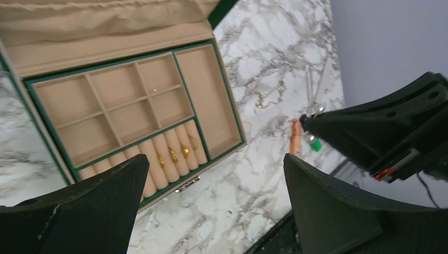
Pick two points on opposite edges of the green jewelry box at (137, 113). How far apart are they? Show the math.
True size ~ 22.8 cm
Opposite edges: (39, 133), (232, 95)
Size in pixels = sqrt((232 - 39)**2 + (133 - 95)**2) = 197 px
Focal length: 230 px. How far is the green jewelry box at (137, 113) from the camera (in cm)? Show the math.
Distance = focal length * true size / size in pixels = 230 * 22.8 / 197 = 26.6 cm
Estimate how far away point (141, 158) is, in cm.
13.7
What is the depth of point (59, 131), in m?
0.215
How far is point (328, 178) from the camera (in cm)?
10.0
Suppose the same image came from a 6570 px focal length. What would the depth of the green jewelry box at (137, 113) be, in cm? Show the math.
Distance = focal length * true size / size in pixels = 6570 * 22.8 / 197 = 760.4 cm
